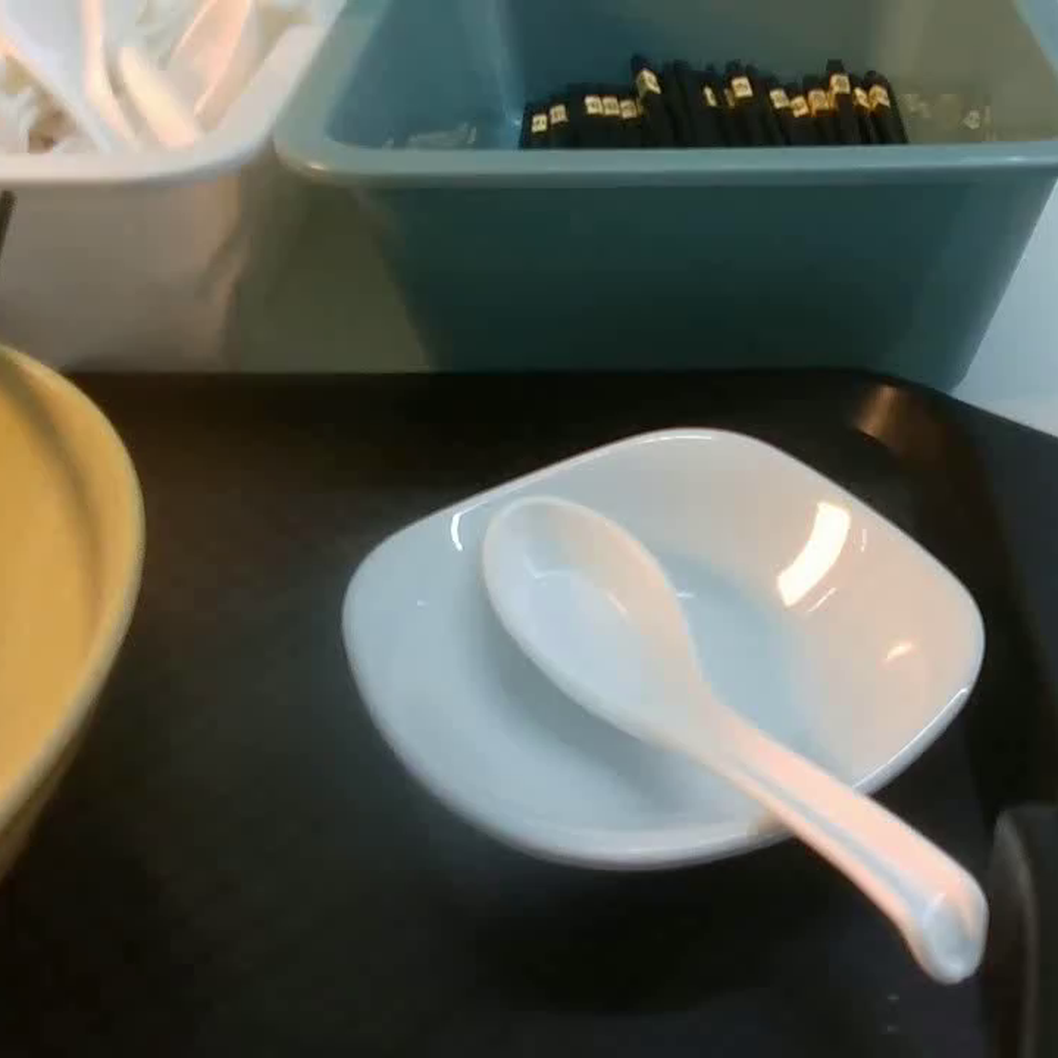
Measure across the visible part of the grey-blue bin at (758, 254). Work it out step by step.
True size ≈ 18.1 cm
Opposite edges: (354, 193), (1048, 193)
Size in the image = 1048 - 354 = 694 px
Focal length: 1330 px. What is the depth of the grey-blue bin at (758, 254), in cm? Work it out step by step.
Distance from the camera = focal length * true size / size in the image = 1330 * 18.1 / 694 = 34.7 cm
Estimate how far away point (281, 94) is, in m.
0.38
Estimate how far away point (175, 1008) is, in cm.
24.7
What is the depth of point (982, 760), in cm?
28.6
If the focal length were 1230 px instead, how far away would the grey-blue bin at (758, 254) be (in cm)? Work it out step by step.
Distance from the camera = focal length * true size / size in the image = 1230 * 18.1 / 694 = 32.1 cm
